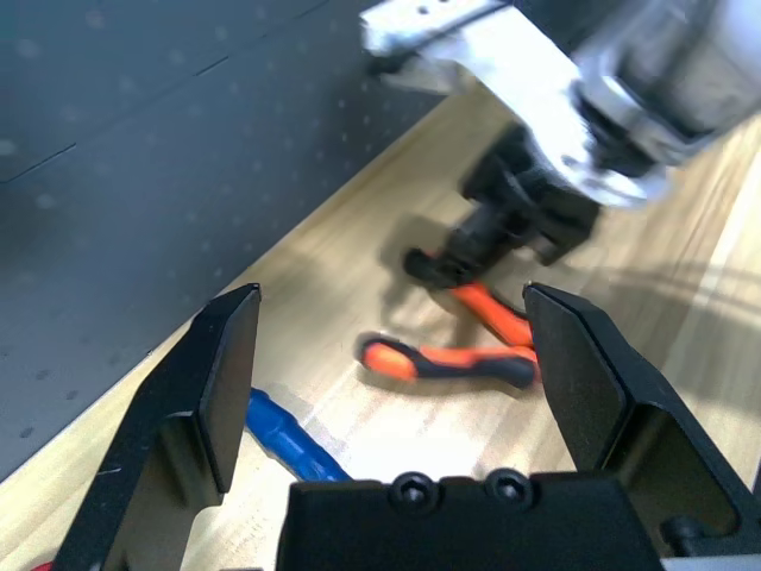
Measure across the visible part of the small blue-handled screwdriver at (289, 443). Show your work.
Real size ≈ 1.8 cm
Edges: (277, 456), (304, 430)
Size in the image = sqrt((304 - 277)^2 + (456 - 430)^2) = 37 px
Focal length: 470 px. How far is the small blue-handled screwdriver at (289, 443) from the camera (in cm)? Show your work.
Depth = focal length * real size / size in the image = 470 * 1.8 / 37 = 22.9 cm
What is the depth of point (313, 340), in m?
0.293
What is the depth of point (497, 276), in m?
0.328
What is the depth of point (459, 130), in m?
0.412
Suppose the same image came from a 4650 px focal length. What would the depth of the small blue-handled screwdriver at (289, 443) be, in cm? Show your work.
Depth = focal length * real size / size in the image = 4650 * 1.8 / 37 = 226.2 cm
